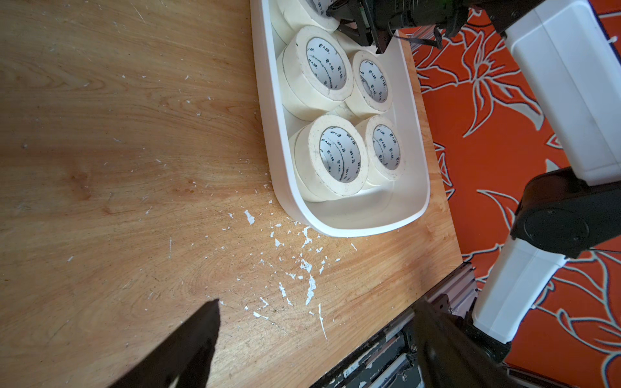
Tell me the sideways offset of the cream tape roll at pixel x=326, y=91 relative to the end effector. In mm, please. Spell it out. right twenty millimetres
How far away along the pointing direction is the cream tape roll at pixel x=326, y=91 from the gripper fingertips (mm)? Spell it out. two hundred eighty millimetres
vertical offset, wrist-cam image, gripper line to the cream tape roll at pixel x=326, y=91
In mm, please. Spell it out. up sixty-four millimetres
